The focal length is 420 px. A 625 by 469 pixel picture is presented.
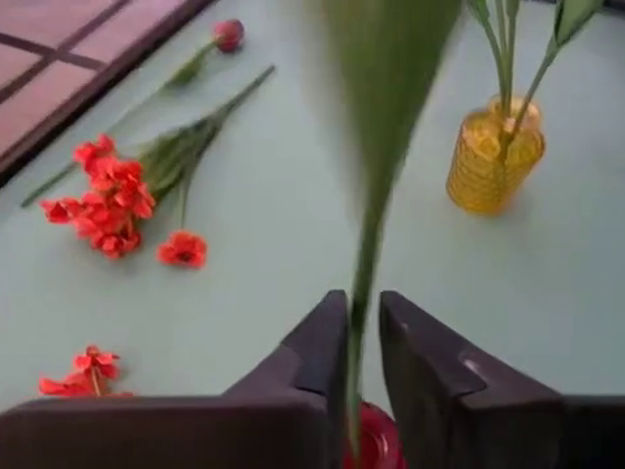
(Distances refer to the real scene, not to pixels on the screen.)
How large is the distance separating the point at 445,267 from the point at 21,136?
43.3 cm

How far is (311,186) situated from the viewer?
1.375 ft

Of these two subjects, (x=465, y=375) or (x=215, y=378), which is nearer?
(x=465, y=375)

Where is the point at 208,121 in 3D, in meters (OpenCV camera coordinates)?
(-0.112, -0.122, 0.460)

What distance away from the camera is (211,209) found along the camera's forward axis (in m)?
0.399

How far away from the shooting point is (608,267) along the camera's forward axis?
1.227ft

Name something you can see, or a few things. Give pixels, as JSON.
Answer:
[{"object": "green stem", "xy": [358, 282]}]

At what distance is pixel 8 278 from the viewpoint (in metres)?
0.349

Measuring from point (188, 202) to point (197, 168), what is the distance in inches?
1.74

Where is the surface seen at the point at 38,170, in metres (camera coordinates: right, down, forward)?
(-0.268, -0.063, 0.418)

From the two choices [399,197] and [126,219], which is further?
[399,197]

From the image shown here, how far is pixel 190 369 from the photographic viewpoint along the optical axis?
0.313 metres

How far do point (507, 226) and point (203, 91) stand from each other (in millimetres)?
365

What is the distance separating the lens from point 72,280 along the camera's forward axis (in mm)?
351

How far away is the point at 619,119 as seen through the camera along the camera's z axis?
1.626 ft

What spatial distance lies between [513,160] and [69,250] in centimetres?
38.6

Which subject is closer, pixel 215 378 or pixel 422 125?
pixel 215 378

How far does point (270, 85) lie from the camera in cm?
50.9
